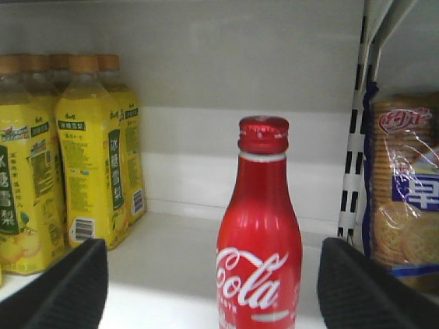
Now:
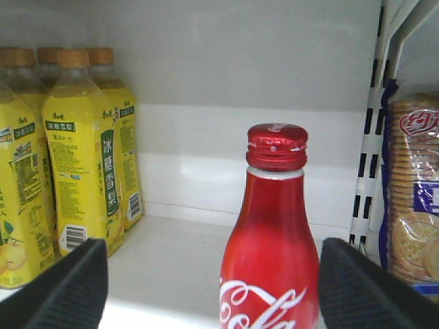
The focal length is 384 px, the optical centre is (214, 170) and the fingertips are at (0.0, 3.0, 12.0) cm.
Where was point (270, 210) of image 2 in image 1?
[257, 188]
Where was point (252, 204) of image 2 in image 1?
[243, 183]
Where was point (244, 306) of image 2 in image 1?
[236, 269]
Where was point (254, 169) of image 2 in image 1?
[245, 153]
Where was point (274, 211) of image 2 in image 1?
[261, 188]
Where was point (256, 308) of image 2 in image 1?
[246, 271]
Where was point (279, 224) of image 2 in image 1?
[265, 200]
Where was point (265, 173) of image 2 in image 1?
[253, 156]
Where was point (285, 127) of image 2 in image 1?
[269, 118]
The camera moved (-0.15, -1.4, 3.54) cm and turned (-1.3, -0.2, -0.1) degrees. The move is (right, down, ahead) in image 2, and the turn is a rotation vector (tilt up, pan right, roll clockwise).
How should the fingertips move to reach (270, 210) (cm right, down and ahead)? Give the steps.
In image 1: (257, 188)
Lens distortion: small
Without the rotation = (257, 188) rotated by (1.3, 0.2, 0.1) degrees = (258, 179)
Disparity in y = 179 − 210 = -31 px
Pixels from centre = 179 − 170 = 9 px
Depth = (focal length × move down − pixels from centre × move ahead) / disparity = (384 × (-1.4) − 9 × 3.54) / (-31) = (-537.6 − 31.86) / (-31) = -569.46 / (-31) = 18.4 cm
Right of the camera = (x − centre x) × depth / focal length = (270 − 214) × 18.4 / 384 = 2.7 cm
Down from the camera = (y − centre y) × depth / focal length = (210 − 170) × 18.4 / 384 = 1.9 cm
Offset = (right, down, depth) − fingertips = (2.7, 1.9, 18.4) − (0.0, 3.0, 12.0) = (2.7, -1.1, 6.4) cm
Is that point where the fingertips would close? no
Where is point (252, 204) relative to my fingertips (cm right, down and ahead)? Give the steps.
In image 1: (243, 183)
Lens distortion: small
Without the rotation = (243, 183) rotated by (1.3, 0.2, 0.1) degrees = (244, 174)
Disparity in y = 174 − 204 = -30 px
Pixels from centre = 174 − 170 = 4 px
Depth = (focal length × move down − pixels from centre × move ahead) / disparity = (384 × (-1.4) − 4 × 3.54) / (-30) = (-537.6 − 14.16) / (-30) = -551.76 / (-30) = 18.4 cm
Right of the camera = (x − centre x) × depth / focal length = (252 − 214) × 18.4 / 384 = 1.8 cm
Down from the camera = (y − centre y) × depth / focal length = (204 − 170) × 18.4 / 384 = 1.6 cm
Offset = (right, down, depth) − fingertips = (1.8, 1.6, 18.4) − (0.0, 3.0, 12.0) = (1.8, -1.4, 6.4) cm
Is that point where the fingertips would close? no
